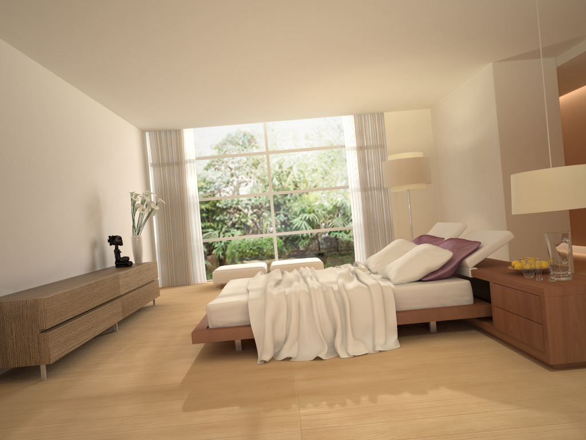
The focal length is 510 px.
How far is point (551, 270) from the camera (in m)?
3.434
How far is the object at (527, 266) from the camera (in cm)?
370.4
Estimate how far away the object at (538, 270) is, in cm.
354.8
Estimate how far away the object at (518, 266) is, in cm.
394.2
